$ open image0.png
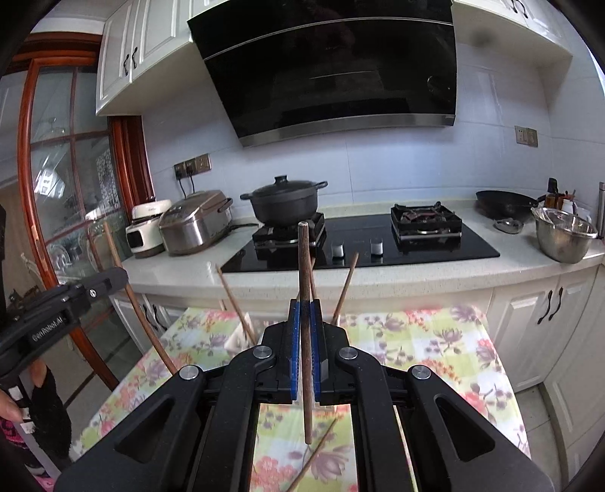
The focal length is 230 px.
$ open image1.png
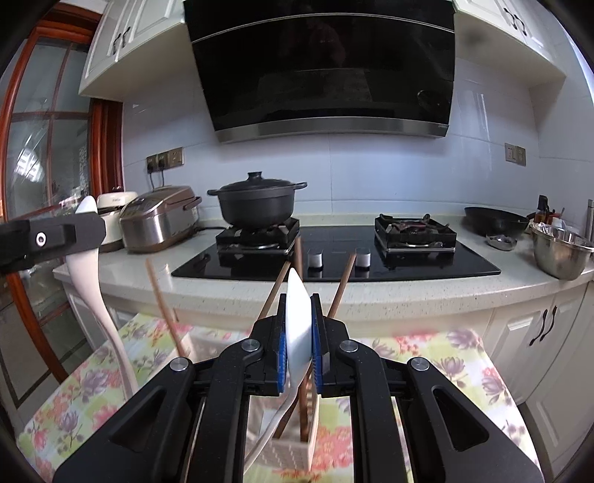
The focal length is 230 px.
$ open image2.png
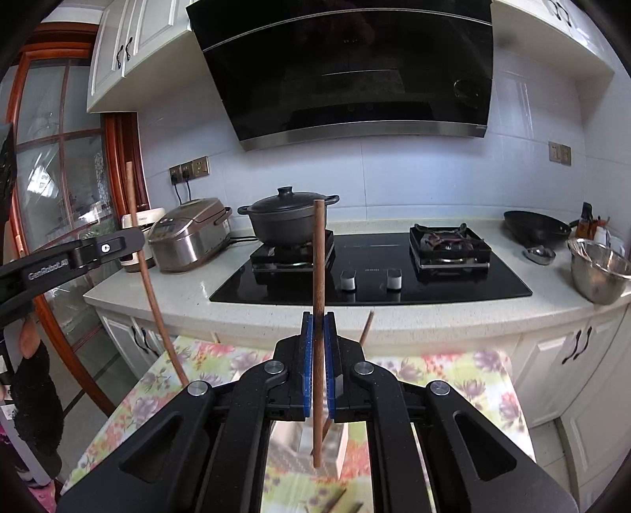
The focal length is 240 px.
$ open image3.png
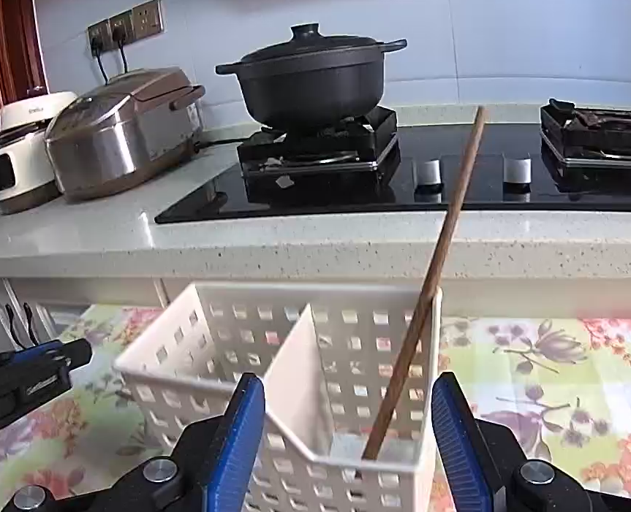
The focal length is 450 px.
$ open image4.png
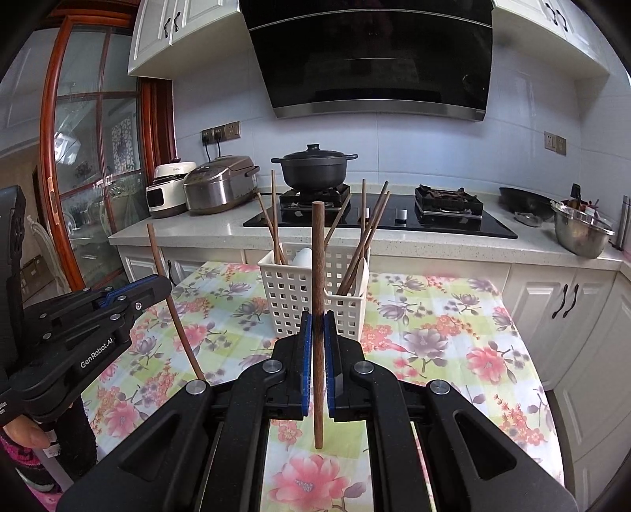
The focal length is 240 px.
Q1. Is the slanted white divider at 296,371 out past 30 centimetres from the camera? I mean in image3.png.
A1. no

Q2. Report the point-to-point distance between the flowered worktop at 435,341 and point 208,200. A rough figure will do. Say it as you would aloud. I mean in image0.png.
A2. ninety centimetres

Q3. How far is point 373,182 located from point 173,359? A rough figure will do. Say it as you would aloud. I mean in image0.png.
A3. ninety-eight centimetres

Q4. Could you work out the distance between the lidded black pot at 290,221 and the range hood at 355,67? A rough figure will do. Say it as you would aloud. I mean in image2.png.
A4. fifty-one centimetres

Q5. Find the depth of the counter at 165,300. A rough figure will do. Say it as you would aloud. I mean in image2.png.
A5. sixty centimetres

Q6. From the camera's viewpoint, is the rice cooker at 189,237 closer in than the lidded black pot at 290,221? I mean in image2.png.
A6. no

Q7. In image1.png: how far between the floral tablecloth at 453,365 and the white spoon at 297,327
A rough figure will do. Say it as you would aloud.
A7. thirty-eight centimetres

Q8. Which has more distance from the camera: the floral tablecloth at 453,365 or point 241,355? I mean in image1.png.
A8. the floral tablecloth at 453,365

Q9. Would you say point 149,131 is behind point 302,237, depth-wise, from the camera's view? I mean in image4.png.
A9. yes

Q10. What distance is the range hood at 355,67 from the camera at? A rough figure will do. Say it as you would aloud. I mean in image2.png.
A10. fifty-five centimetres

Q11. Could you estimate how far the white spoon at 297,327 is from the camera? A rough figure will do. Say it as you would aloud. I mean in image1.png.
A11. nine centimetres

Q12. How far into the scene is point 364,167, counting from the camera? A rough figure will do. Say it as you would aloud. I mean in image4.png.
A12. one hundred three centimetres

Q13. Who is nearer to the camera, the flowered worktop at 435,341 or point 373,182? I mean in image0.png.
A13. the flowered worktop at 435,341

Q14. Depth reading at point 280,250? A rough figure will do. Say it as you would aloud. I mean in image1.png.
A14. sixty centimetres

